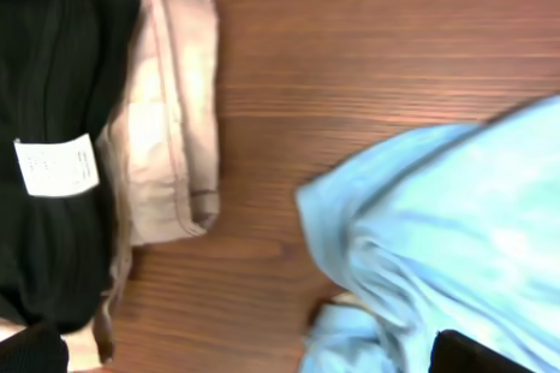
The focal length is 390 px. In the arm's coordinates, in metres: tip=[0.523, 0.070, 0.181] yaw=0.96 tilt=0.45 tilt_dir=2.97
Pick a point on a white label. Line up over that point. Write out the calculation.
White label: pixel (53, 166)
Where the gripper would land: (298, 241)
Error right in the picture ~ -0.100 m
Error up in the picture ~ 0.046 m
Picture right, in the arm's axes = (cos(yaw), sin(yaw)) = (cos(0.96), sin(0.96)) = (0.574, 0.819)
Picture up, in the arm's axes = (-sin(yaw), cos(yaw)) = (-0.819, 0.574)
Move = error right * picture right + error up * picture up = -0.100 * (0.574, 0.819) + 0.046 * (-0.819, 0.574) = (-0.095, -0.055) m
Goal = tip + move = (0.523, 0.070) + (-0.095, -0.055) = (0.428, 0.015) m
Distance to move = sqrt((-0.095)**2 + (-0.055)**2) = 0.110 m
Lined up already (within 0.02 m)? 0.110 >= 0.02, so no
